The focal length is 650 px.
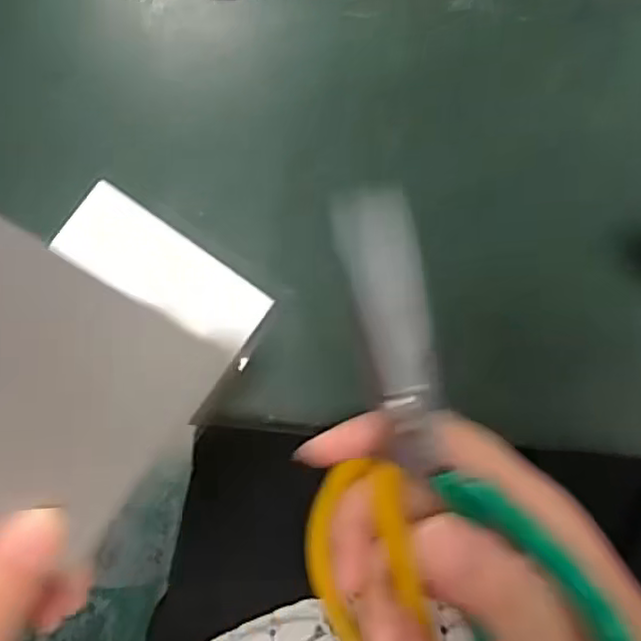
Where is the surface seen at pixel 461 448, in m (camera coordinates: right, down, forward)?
(0.047, 0.043, 0.246)

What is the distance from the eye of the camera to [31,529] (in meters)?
0.180

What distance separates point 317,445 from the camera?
0.782ft

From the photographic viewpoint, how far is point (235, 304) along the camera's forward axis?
294mm

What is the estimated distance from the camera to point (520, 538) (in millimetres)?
214

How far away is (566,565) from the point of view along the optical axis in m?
0.210

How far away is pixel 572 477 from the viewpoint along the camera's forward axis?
457mm

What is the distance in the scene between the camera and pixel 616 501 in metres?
0.450

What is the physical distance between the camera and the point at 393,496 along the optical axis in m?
0.253

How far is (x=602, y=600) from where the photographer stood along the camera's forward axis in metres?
0.206
